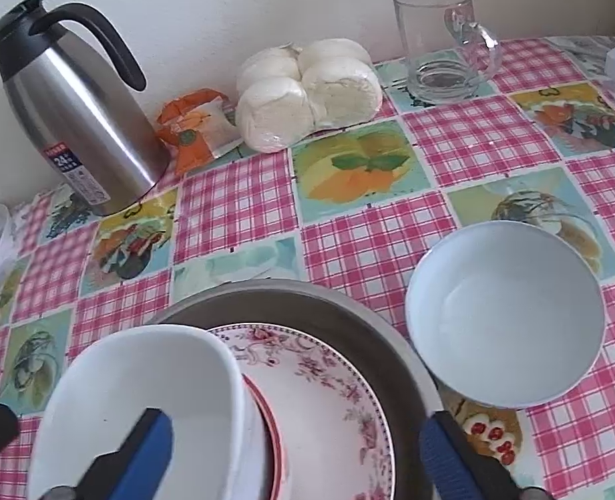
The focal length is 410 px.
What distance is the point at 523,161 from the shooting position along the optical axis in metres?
0.323

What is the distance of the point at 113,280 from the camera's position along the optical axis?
0.382 metres

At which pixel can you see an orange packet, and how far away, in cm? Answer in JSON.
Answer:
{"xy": [193, 126], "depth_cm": 43.0}

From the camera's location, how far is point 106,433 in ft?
0.552

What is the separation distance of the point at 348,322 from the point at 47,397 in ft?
0.997

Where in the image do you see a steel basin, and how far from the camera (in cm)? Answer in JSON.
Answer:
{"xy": [395, 361], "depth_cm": 19.7}

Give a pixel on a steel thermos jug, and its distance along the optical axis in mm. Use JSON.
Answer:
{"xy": [73, 105], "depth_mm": 361}

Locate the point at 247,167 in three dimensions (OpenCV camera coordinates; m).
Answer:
(-0.062, -0.087, 0.422)

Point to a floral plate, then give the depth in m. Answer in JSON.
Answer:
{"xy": [340, 435], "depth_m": 0.201}

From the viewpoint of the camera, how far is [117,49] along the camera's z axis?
335 millimetres

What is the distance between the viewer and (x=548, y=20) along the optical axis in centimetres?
46.9

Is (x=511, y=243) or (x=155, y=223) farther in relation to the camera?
(x=155, y=223)

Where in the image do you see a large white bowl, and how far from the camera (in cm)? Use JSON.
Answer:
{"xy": [130, 373], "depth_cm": 17.4}

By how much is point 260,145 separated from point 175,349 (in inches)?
11.34

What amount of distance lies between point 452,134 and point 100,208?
0.401 m

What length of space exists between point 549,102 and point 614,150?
0.304 feet

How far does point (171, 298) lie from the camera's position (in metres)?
0.342

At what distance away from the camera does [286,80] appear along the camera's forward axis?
376 mm

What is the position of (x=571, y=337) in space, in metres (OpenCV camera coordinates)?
(0.149, 0.044, 0.193)

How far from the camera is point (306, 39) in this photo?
0.502 metres

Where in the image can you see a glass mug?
(443, 44)

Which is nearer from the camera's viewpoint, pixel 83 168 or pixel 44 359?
pixel 44 359

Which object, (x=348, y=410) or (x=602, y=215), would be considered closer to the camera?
(x=348, y=410)
